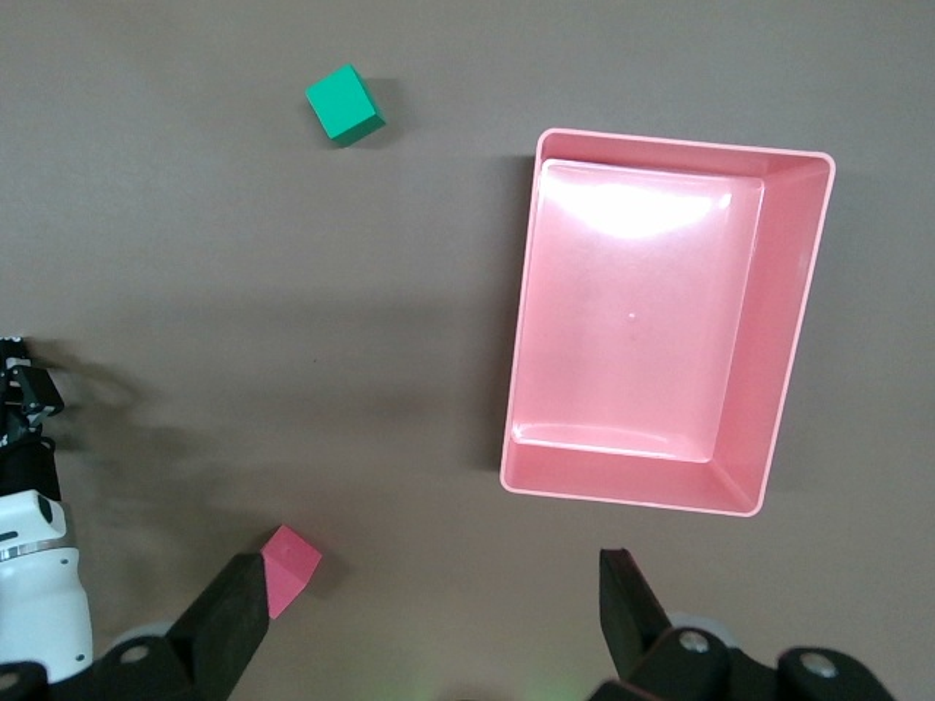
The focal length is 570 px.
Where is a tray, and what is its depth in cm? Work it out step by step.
Pixel: (789, 351)
Edges: (647, 506), (687, 141)
Size in pixels = sqrt((687 - 647)**2 + (506 - 141)**2) = 367 px
Real size ~ 32.9 cm
Distance = focal length * real size / size in pixels = 570 * 32.9 / 367 = 51.1 cm
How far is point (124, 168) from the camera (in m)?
0.58
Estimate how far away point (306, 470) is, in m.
0.64
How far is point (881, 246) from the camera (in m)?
0.55
